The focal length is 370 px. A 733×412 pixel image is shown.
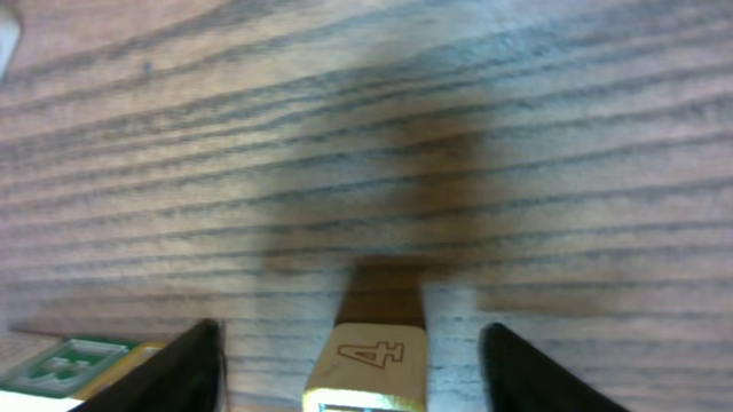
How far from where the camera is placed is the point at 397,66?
0.099 meters

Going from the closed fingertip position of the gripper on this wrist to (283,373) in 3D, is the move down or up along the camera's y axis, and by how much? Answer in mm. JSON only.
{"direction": "down", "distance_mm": 22}

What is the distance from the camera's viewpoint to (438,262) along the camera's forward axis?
10.7 cm

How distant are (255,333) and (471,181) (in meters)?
0.084

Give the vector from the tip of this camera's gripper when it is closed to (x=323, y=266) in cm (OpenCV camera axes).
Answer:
(-1.2, -1.6, 1.9)

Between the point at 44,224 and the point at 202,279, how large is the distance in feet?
0.203

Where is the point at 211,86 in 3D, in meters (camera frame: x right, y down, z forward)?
(-0.045, -0.035, 0.109)

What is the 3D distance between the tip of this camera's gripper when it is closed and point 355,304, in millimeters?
20

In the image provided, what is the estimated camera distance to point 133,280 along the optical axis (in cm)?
12.7

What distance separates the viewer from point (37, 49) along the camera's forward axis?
0.116 meters

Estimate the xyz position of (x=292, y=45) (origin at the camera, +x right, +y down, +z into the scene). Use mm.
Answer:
(-19, -44, 102)

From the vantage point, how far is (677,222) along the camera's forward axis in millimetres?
94

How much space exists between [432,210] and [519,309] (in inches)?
1.50

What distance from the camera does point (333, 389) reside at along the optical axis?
0.087 m

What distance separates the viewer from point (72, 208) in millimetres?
126

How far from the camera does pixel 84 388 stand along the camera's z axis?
4.27 inches

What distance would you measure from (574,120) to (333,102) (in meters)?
0.063

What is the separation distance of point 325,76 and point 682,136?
91mm

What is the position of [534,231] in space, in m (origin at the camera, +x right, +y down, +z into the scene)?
(0.047, 0.007, 0.101)

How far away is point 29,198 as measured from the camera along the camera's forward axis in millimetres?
128

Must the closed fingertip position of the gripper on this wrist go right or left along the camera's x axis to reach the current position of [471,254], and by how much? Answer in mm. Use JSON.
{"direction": "right", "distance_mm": 31}

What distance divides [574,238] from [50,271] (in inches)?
6.84
